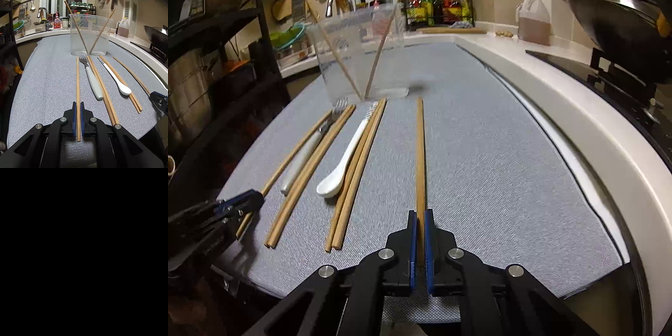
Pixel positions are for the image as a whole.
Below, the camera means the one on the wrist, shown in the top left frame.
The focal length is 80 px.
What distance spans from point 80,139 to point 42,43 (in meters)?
0.537

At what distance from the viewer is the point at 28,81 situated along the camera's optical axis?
16.1cm

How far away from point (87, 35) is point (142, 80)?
0.237 meters

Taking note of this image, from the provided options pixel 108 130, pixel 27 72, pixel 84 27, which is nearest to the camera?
pixel 108 130

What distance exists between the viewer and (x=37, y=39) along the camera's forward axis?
55.8cm

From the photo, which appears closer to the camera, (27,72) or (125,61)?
(27,72)

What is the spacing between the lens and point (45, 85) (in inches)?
6.14

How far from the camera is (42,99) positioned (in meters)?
0.131

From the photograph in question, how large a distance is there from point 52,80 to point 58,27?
115.9 centimetres

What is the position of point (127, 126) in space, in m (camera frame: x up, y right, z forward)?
(-0.071, 0.076, 0.105)

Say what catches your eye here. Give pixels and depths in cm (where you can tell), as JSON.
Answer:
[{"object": "grey tabletop", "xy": [47, 80], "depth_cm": 16.9}, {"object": "single chopstick", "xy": [78, 82], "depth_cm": 17.0}, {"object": "fork", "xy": [91, 77], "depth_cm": 17.4}, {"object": "clear plastic container", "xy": [89, 35]}, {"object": "white spoon", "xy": [116, 77], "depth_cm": 18.8}]

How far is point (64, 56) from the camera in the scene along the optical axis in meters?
0.264

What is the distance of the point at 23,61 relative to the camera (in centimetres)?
64.2

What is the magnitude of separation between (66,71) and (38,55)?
17.5 centimetres

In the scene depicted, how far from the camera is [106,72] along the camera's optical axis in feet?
0.693

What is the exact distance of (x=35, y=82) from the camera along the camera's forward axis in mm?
160

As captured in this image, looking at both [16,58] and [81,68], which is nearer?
[81,68]

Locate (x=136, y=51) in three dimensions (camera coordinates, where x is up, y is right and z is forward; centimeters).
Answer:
(16.4, 27.0, 31.7)
